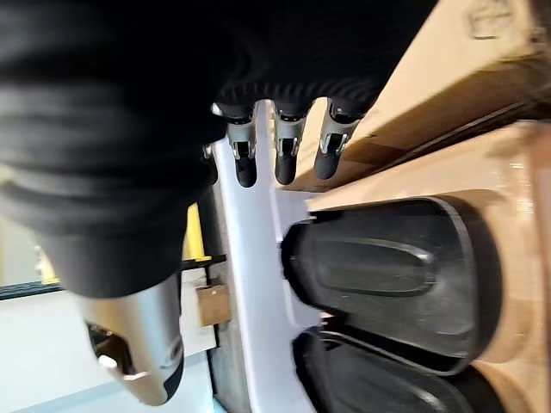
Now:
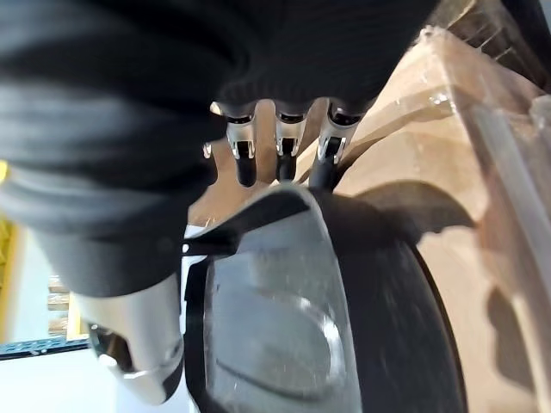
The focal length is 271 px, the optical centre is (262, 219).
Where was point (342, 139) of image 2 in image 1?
on the gripper
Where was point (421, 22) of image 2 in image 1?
on the gripper
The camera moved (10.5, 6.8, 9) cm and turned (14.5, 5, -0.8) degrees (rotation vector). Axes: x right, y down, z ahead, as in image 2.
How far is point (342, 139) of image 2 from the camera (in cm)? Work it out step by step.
Match in image 1: it moves with the camera, so can't triangulate
Depth ≈ 13.8 cm
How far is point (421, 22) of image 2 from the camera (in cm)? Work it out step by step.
Match in image 1: it moves with the camera, so can't triangulate
Depth ≈ 6.2 cm
